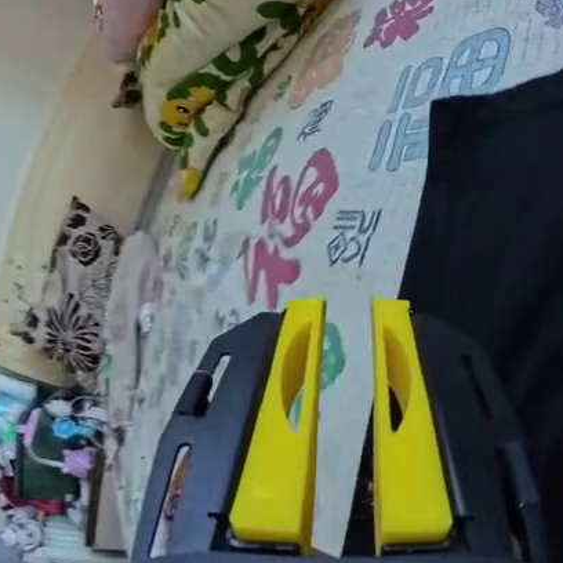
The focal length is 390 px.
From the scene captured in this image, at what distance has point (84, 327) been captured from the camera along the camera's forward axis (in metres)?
1.620

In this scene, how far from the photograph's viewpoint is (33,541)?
5.001 ft

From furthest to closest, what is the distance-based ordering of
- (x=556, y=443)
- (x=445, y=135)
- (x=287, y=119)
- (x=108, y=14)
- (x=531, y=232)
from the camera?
(x=108, y=14) > (x=287, y=119) > (x=445, y=135) > (x=531, y=232) > (x=556, y=443)

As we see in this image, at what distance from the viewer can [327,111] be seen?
1.843ft

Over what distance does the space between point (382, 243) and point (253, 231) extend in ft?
1.097

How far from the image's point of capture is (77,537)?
167.0 cm

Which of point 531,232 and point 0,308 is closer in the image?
point 531,232

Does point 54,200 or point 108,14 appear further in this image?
point 54,200

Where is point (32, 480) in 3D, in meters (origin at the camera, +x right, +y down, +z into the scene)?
(-1.302, 0.975, 1.608)

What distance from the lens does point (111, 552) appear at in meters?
1.665

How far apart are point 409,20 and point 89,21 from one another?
2.020m

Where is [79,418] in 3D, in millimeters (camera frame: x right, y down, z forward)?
(-996, 643, 1689)

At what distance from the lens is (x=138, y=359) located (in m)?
1.291

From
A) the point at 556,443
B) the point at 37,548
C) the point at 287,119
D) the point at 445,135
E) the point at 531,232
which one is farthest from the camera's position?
the point at 37,548

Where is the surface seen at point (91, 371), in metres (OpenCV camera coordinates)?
(-0.879, 0.401, 1.655)

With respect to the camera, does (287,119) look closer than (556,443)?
No

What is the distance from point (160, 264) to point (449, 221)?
1.207m

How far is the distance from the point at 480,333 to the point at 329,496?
20.8 cm

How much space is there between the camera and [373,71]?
1.573 feet

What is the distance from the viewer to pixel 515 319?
0.709ft

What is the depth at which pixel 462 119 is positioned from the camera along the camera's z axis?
30.2 cm

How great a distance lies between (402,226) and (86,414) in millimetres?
1775

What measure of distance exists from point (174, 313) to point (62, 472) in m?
1.394
